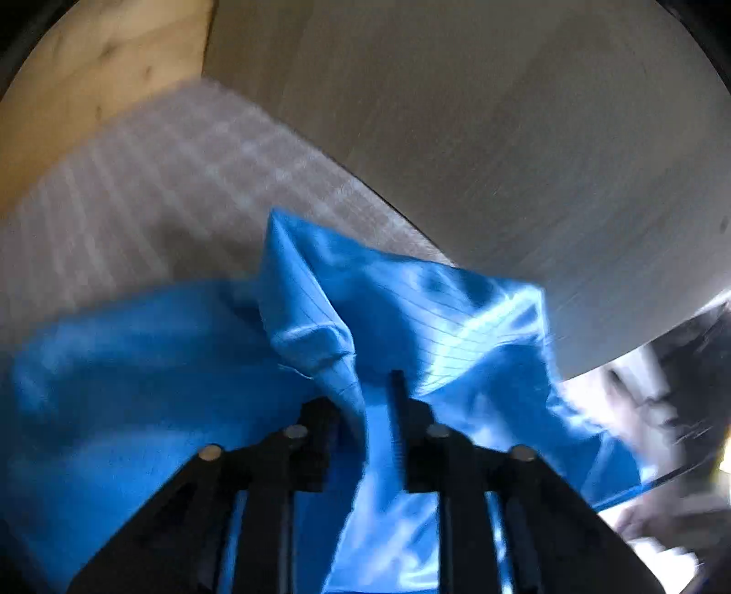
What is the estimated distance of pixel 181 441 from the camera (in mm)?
91

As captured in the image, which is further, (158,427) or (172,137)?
(172,137)

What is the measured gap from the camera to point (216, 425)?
100 millimetres

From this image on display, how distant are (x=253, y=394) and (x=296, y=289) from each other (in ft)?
0.183

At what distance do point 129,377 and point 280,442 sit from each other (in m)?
0.093

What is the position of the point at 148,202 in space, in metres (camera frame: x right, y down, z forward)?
(-0.144, -0.068, 0.135)

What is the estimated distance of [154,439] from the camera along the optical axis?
0.086 m

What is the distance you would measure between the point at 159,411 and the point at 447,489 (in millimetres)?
117

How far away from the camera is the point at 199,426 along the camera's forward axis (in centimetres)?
9.7

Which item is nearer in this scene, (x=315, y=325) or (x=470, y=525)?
(x=470, y=525)

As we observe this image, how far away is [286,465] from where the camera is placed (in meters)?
0.057

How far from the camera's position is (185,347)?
11.0cm

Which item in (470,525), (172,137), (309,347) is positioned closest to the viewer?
(470,525)

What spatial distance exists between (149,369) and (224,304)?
50 millimetres

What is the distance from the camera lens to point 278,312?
92mm

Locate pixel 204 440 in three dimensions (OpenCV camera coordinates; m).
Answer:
(-0.069, 0.057, 0.096)

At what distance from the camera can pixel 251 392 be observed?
0.113 m

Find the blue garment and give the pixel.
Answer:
(434, 311)
